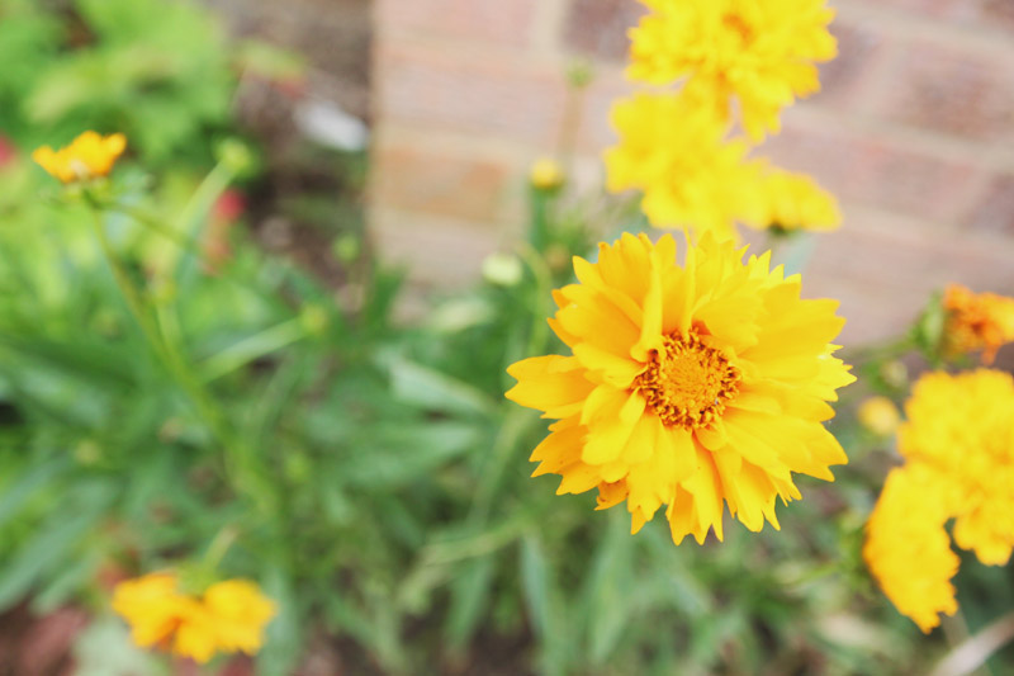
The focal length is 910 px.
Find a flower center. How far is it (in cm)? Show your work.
Position in the image: (687, 382)
Edges: (634, 381), (738, 383)
Size in pixels = √((738 - 634)² + (383 - 381)²) = 104 px
Physical size ≈ 1.5 cm
Depth = focal length · physical size / size in pixels = 910 · 1.5 / 104 = 13.1 cm
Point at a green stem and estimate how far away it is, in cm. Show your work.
Position in the image: (188, 379)
Edges: (91, 204), (271, 511)
Size in pixels = √((271 - 91)² + (511 - 204)²) = 356 px
Physical size ≈ 8.1 cm
Depth = focal length · physical size / size in pixels = 910 · 8.1 / 356 = 20.7 cm
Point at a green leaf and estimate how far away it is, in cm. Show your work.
Position in the image: (436, 390)
Edges: (391, 373), (494, 411)
Size in pixels = √((494 - 391)² + (411 - 373)²) = 110 px
Physical size ≈ 2.9 cm
Depth = focal length · physical size / size in pixels = 910 · 2.9 / 110 = 24.0 cm
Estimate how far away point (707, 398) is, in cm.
13.4
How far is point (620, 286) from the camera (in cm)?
12.6
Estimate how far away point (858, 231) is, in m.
0.292
